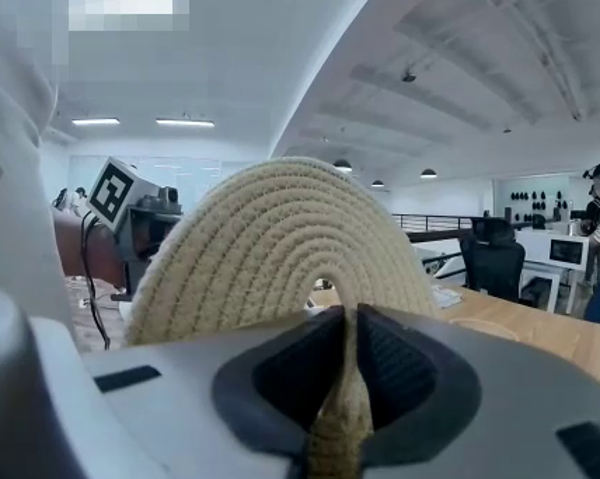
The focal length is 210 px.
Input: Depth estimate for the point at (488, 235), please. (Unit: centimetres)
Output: 100.2 centimetres.
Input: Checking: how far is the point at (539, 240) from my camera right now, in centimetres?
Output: 103.1 centimetres.
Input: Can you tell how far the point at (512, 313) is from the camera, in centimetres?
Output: 61.3 centimetres.
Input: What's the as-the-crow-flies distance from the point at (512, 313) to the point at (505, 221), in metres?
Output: 0.621 metres.
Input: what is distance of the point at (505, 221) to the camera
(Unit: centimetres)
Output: 89.9 centimetres.
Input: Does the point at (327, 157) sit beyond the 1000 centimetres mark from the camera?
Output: No.
